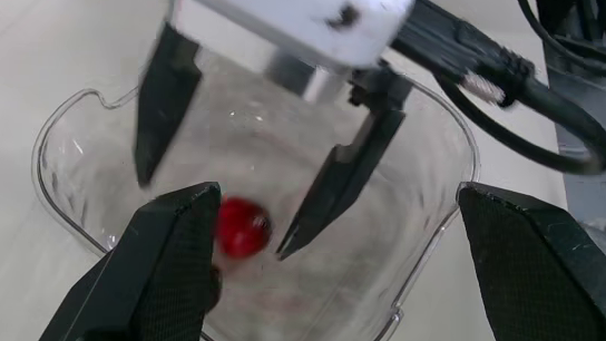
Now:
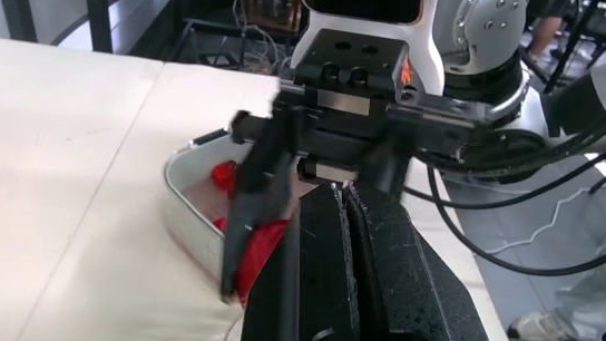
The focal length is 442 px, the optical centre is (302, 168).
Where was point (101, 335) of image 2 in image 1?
[90, 55]
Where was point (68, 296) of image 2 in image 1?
[66, 17]
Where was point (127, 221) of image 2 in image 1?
out of view
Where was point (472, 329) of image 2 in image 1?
on the gripper
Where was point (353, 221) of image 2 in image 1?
on the gripper
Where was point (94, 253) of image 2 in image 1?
out of view
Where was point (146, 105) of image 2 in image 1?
out of view
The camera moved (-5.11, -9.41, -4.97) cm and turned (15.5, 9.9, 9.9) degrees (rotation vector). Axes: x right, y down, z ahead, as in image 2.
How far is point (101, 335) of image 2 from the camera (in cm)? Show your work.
Match in image 1: (90, 55)
Lens distortion: small
Without the rotation = (90, 55) rotated by (-15.5, -9.9, -9.9) degrees = (-15, 219)
Shift in x = -15 - 101 = -116 px
Pixels from centre = -15 - 302 = -317 px
Depth = (focal length * move right - pixels from centre * move ahead) / shift = (442 * (-5.11) - (-317) * (-4.97)) / (-116) = (-2258.62 - 1575.49) / (-116) = -3834.11 / (-116) = 33.1 cm
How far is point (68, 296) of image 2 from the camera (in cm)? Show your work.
Match in image 1: (66, 17)
Lens distortion: small
Without the rotation = (66, 17) rotated by (-15.5, -9.9, -9.9) degrees = (-44, 184)
Shift in x = -44 - 68 = -112 px
Pixels from centre = -44 - 302 = -346 px
Depth = (focal length * move right - pixels from centre * move ahead) / shift = (442 * (-5.11) - (-346) * (-4.97)) / (-112) = (-2258.62 - 1719.62) / (-112) = -3978.24 / (-112) = 35.5 cm
